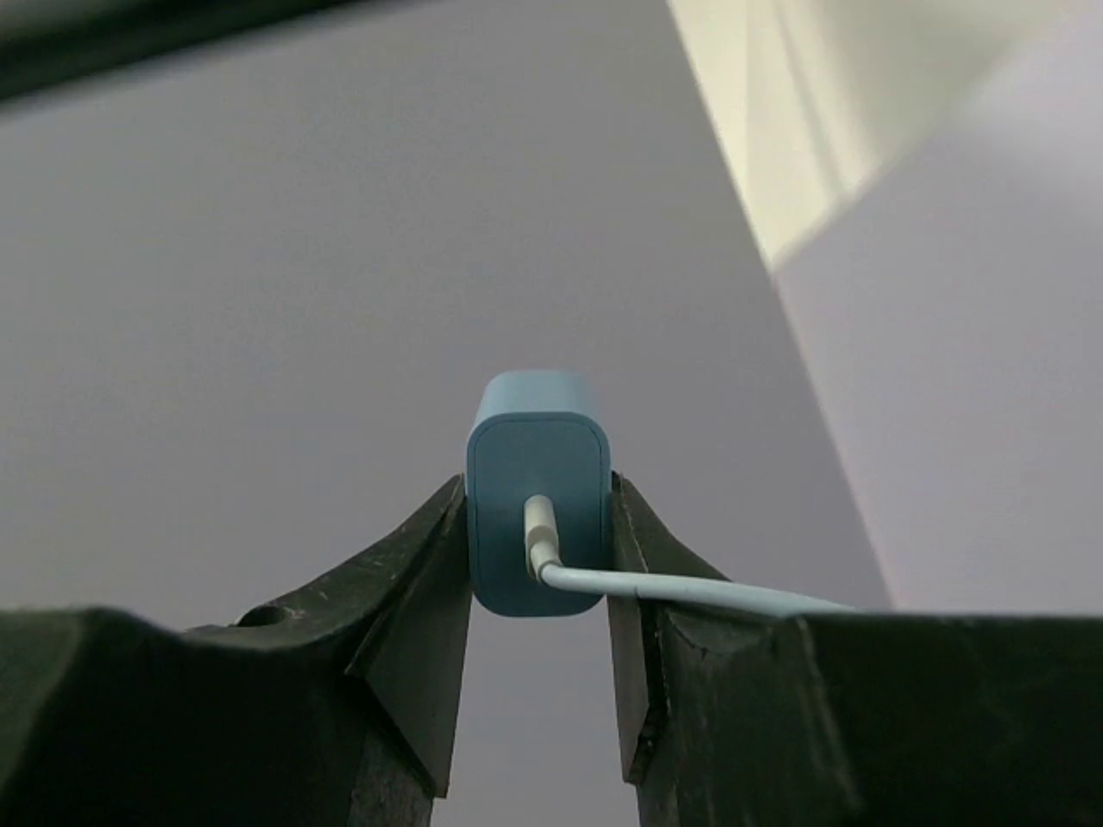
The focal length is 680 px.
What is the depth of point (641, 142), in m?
0.614
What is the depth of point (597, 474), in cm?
12.6
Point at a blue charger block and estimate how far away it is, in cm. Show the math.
Location: (538, 440)
Opposite edges: (466, 493), (610, 493)
Size in pixels = 610 - 466 = 144 px
Actual size ~ 2.7 cm
Distance = focal length * actual size / size in pixels = 680 * 2.7 / 144 = 12.8 cm
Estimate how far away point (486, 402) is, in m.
0.137
